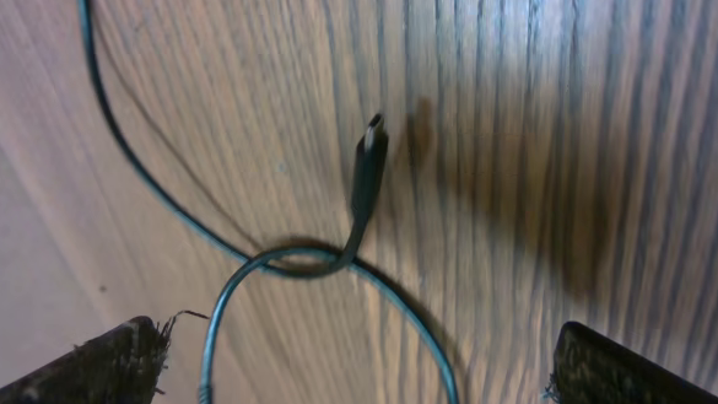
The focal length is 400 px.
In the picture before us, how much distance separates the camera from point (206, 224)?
213mm

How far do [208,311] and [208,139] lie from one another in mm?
133

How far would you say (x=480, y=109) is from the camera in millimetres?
106

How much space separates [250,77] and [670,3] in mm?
124

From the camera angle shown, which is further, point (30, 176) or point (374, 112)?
point (30, 176)

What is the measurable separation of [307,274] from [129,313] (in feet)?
0.86

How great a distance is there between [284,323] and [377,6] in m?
0.16

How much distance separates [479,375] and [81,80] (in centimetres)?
24.9

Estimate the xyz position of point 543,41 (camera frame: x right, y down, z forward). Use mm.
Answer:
(43, -37, 91)

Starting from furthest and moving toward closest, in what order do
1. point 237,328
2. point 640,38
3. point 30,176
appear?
point 30,176
point 237,328
point 640,38

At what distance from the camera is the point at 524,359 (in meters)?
0.14

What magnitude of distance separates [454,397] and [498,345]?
36 millimetres

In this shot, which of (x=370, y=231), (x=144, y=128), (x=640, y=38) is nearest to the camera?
(x=640, y=38)

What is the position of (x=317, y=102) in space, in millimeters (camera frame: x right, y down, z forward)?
(-14, -34, 136)

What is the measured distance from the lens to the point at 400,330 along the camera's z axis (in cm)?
16.4

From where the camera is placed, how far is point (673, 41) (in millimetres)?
78

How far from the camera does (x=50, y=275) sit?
0.40 metres

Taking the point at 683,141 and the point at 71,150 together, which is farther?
the point at 71,150

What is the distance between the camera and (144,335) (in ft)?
0.28

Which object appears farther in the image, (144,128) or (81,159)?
(81,159)

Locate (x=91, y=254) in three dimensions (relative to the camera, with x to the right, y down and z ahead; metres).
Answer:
(-0.228, 0.045, 0.341)

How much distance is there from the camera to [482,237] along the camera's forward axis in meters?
0.12

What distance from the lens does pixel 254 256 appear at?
7.92 inches
